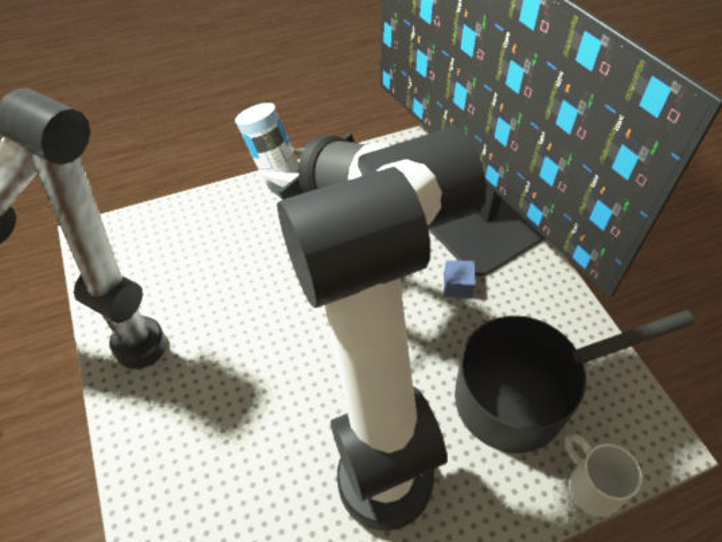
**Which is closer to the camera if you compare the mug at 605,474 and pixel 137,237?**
mug at 605,474

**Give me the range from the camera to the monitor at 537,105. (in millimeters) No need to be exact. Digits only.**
833

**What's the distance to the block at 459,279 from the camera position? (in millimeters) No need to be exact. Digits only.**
997

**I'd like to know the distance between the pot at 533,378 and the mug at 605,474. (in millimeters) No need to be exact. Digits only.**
163

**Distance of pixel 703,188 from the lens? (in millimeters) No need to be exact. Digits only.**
1966

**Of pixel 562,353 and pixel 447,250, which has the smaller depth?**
pixel 562,353

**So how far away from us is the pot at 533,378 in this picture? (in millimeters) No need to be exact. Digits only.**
935

